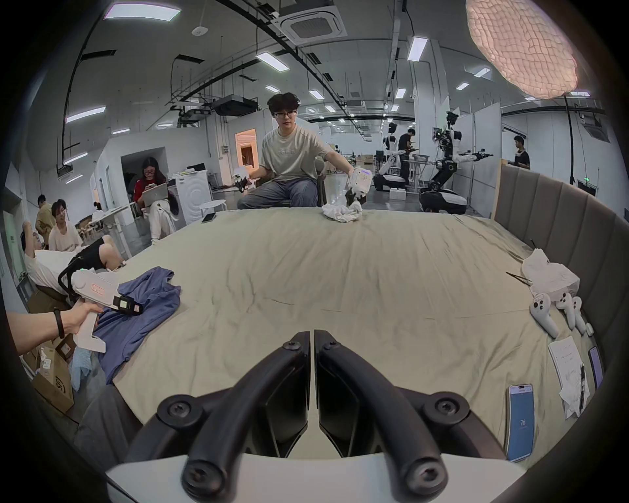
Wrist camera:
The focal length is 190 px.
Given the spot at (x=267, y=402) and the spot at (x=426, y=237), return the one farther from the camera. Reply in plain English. the spot at (x=426, y=237)
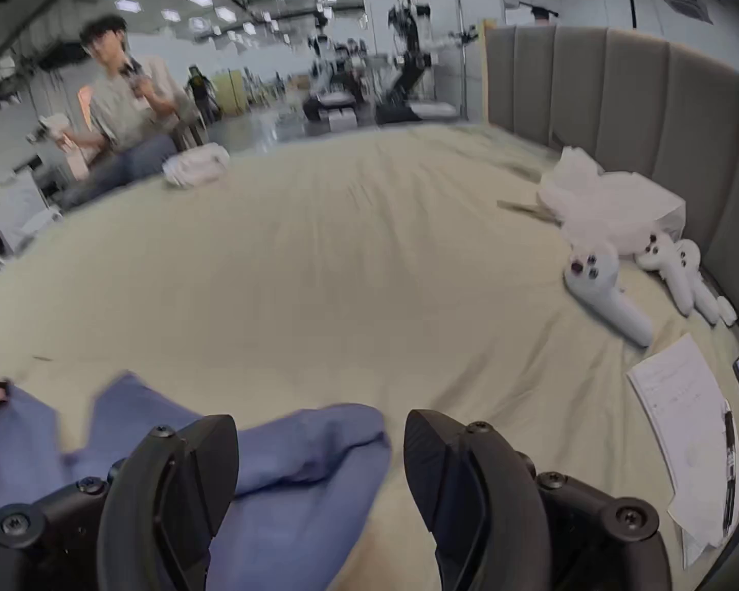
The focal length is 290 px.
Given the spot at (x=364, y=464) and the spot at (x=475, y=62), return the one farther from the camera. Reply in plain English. the spot at (x=475, y=62)
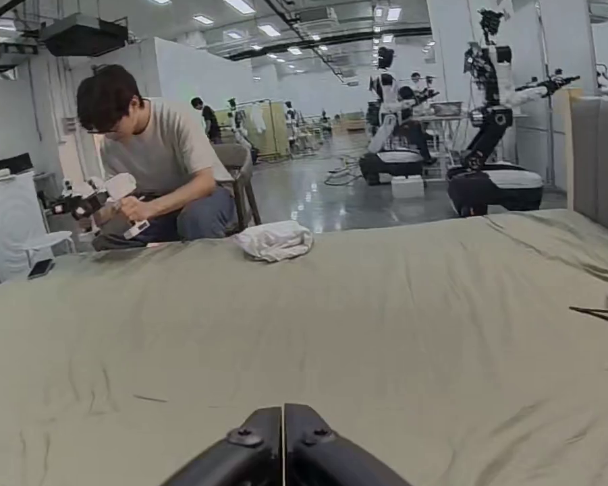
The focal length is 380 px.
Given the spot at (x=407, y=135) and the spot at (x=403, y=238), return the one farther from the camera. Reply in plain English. the spot at (x=407, y=135)
